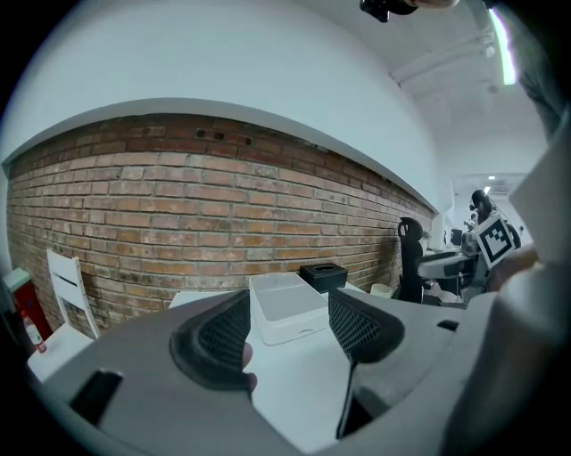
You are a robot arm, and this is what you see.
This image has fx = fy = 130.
### How much distance separates the camera from the spot at pixel (261,191)?
about 52.7 centimeters

### what is distance of the spot at pixel (305,299) to the camera
about 37.0 centimeters

### Now find how far the spot at pixel (393,333) is from the spot at pixel (261,191).
about 54.4 centimeters

### How far does the spot at pixel (335,254) lie from the point of view of this shot?
about 71.2 centimeters

### Guess how far the spot at pixel (208,216) is from the lens.
about 45.3 centimeters

### Let me know the depth of the spot at pixel (315,341).
about 28.9 centimeters

### How far back from the lens is the spot at pixel (393,333)?
about 3.7 centimeters

### Distance between the spot at pixel (208,216) and the spot at pixel (315,341) please
about 52.8 centimeters

